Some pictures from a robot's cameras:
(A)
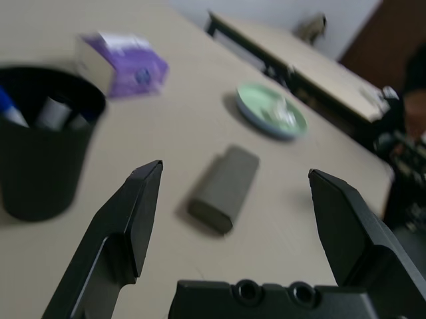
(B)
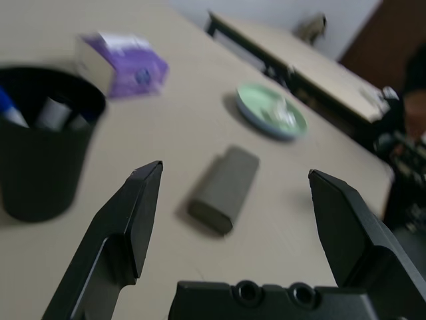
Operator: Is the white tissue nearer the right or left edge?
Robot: Left
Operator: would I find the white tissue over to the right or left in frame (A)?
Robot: Left
